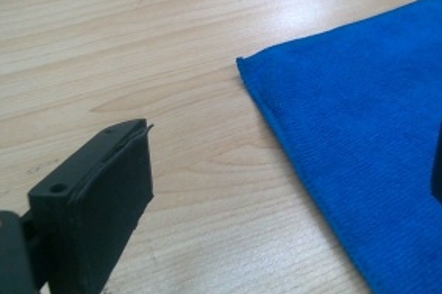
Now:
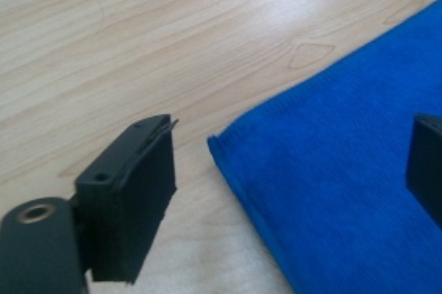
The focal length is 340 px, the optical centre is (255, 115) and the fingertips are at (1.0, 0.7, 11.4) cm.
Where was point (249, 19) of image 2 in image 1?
[265, 16]
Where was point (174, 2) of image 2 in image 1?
out of view
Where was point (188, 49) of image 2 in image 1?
[211, 31]
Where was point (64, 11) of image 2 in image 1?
out of view
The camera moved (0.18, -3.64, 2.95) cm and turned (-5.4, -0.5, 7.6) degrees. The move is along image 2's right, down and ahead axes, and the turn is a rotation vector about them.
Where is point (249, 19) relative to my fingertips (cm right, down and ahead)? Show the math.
Same point in image 1: (265, 16)
Lens distortion: small
Without the rotation = (265, 16) rotated by (5.4, 0.5, -7.6) degrees = (253, -20)
Shift in y = -20 - 19 = -39 px
Pixels from centre = -20 - 115 = -135 px
Depth = (focal length * move down - pixels from centre * move ahead) / shift = (340 * (-3.64) - (-135) * 2.95) / (-39) = (-1237.6 - (-398.25)) / (-39) = -839.35 / (-39) = 21.5 cm
Right of the camera = (x - centre x) * depth / focal length = (249 - 255) * 21.5 / 340 = -0.4 cm
Down from the camera = (y - centre y) * depth / focal length = (19 - 115) * 21.5 / 340 = -6.1 cm
From the fingertips = (right, down, depth) - fingertips = (-0.4, -6.1, 21.5) - (1.0, 0.7, 11.4) = (-1.4, -6.8, 10.1) cm
Is that point where the fingertips would close? no
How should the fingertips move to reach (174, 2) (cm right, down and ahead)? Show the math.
Same point in image 1: out of view, so can't triangulate
Depth: about 22.1 cm
Right of the camera = (x - centre x) * depth / focal length = (174 - 255) * 22.1 / 340 = -5.3 cm
Down from the camera = (y - centre y) * depth / focal length = (2 - 115) * 22.1 / 340 = -7.3 cm
From the fingertips = (right, down, depth) - fingertips = (-5.3, -7.3, 22.1) - (1.0, 0.7, 11.4) = (-6.3, -8.0, 10.7) cm
Is that point where the fingertips would close? no
